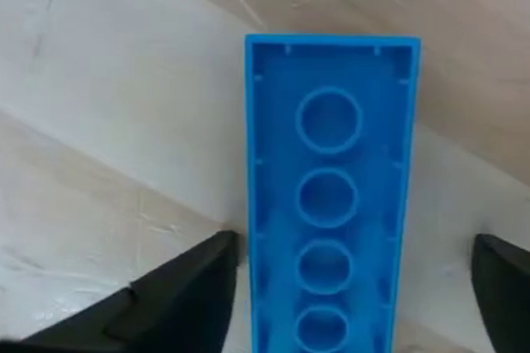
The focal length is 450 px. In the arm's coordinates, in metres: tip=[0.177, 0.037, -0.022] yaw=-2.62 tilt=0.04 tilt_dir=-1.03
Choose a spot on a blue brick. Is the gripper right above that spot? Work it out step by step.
Blue brick: at (330, 220)
Where the gripper would land: (357, 251)
Offset right in the picture ≈ -0.008 m
Offset up in the picture ≈ 0.017 m
Picture right, in the arm's axes = (cos(yaw), sin(yaw)) = (cos(-2.62), sin(-2.62)) = (-0.867, -0.498)
Picture up, in the arm's axes = (-sin(yaw), cos(yaw)) = (0.498, -0.867)
Move = offset right × picture right + offset up × picture up = -0.008 × (-0.867, -0.498) + 0.017 × (0.498, -0.867) = (0.015, -0.011) m
New position = tip + move = (0.177, 0.037) + (0.015, -0.011) = (0.192, 0.026) m
Length of the move = √(0.015² + (-0.011)²) = 0.019 m
Lined up (within 0.02 m)? 0.019 < 0.02, so yes
